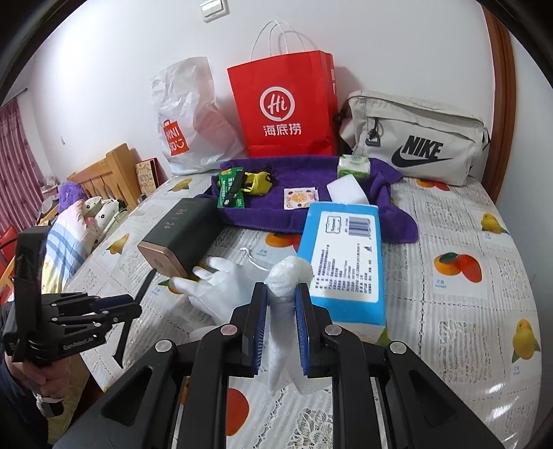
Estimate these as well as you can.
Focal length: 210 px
Compute the depth of the fruit-print tablecloth @ 449,224 in camera coordinates. Roughly is fine.

279 millimeters

Quick one: the crumpled white wrap @ 290,273 or the green packet @ 229,190, which is farther out from the camera?

The green packet

How far is the white block @ 347,190 away from the white bag @ 186,117? Roughly is fine.

412 millimeters

I want the one farther from the camera, the white block @ 347,190 or the blue carton @ 345,255.

The white block

